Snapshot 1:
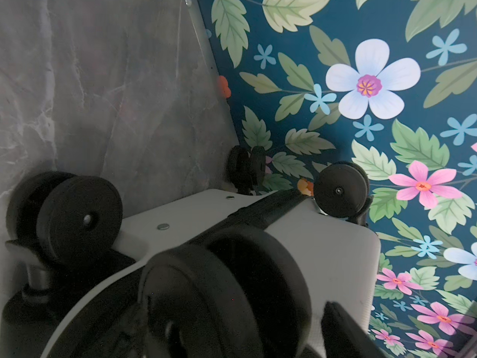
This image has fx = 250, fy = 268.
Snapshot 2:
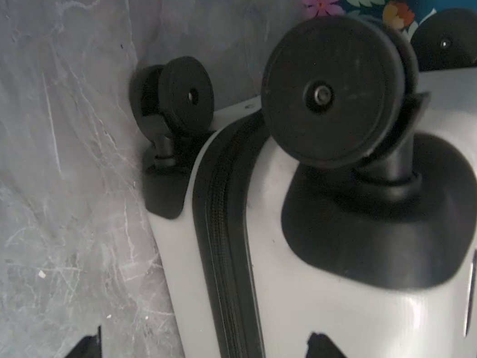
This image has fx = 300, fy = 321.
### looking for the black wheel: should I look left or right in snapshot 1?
Left

